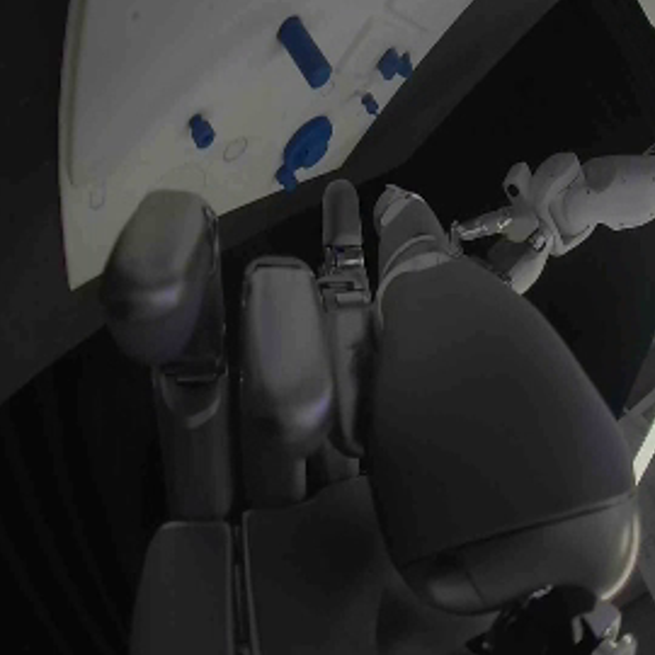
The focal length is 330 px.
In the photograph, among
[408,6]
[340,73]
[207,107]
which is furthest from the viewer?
[340,73]

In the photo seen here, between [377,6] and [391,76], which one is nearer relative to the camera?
[377,6]

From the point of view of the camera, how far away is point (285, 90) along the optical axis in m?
0.227

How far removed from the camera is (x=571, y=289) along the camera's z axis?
0.905 metres

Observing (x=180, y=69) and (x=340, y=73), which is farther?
(x=340, y=73)

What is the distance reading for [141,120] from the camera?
0.489 feet

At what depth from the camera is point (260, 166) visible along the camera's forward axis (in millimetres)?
310

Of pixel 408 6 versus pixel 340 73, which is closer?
pixel 408 6

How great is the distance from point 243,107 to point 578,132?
3.770 feet

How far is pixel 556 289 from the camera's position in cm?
91.1

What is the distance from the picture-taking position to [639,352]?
36.41 inches

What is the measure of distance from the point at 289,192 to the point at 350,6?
0.814 ft

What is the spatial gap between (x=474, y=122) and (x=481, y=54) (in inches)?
16.08

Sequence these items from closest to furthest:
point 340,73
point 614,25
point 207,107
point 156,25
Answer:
1. point 156,25
2. point 207,107
3. point 340,73
4. point 614,25

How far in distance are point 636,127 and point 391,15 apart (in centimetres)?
136.7

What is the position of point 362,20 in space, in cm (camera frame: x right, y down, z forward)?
(1.8, -19.5, 21.3)

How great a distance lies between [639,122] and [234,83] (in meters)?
1.540

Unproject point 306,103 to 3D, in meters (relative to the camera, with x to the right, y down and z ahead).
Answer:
(-0.025, -0.160, 0.269)

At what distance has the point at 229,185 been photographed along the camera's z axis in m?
0.298

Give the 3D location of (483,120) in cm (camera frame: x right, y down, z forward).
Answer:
(45.6, -50.4, 81.7)

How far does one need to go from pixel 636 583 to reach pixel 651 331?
171.1 cm

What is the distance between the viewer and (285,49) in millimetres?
181

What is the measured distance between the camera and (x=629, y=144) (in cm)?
79.3
